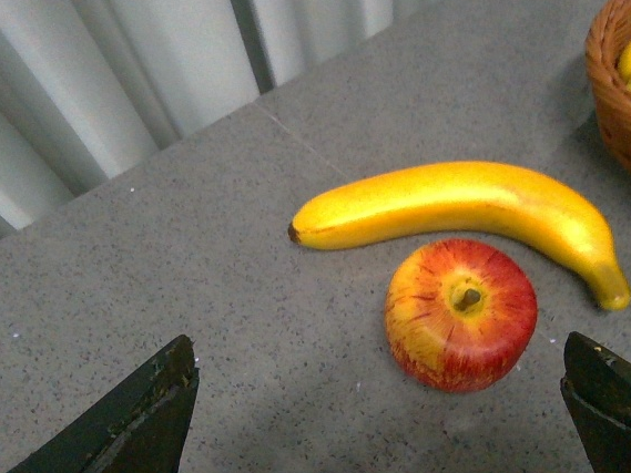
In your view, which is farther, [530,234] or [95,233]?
[95,233]

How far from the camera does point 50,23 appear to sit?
0.30 meters

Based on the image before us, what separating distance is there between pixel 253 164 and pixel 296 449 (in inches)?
8.92

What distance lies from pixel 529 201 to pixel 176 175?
0.27m

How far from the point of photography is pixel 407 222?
26.9 centimetres

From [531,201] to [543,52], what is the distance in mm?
228

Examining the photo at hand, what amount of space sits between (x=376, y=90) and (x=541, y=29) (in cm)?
17.8

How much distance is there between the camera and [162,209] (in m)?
0.35

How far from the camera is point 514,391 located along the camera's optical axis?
0.711 feet

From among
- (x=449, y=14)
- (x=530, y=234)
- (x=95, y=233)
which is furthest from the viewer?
(x=449, y=14)

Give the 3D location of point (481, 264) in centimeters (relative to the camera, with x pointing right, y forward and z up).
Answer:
(7.6, 19.9, -1.3)

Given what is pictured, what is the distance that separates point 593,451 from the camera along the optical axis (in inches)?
3.32

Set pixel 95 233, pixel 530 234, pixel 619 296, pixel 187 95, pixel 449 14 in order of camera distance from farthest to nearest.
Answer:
1. pixel 449 14
2. pixel 187 95
3. pixel 95 233
4. pixel 530 234
5. pixel 619 296

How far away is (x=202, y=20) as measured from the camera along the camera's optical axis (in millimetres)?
362

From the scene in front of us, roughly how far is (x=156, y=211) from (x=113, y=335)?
0.11 metres

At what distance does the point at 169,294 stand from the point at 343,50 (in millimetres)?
329

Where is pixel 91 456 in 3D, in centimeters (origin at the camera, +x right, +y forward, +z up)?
(-3.2, 6.3, -3.2)

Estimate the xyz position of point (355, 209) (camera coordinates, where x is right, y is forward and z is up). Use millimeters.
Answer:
(24, 268, 16)

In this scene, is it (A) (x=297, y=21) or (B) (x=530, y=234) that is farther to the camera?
(A) (x=297, y=21)

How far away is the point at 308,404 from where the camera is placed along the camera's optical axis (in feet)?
0.76

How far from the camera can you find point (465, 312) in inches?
7.49

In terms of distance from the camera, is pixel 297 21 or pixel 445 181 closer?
pixel 445 181

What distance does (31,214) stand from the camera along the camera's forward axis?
1.202ft
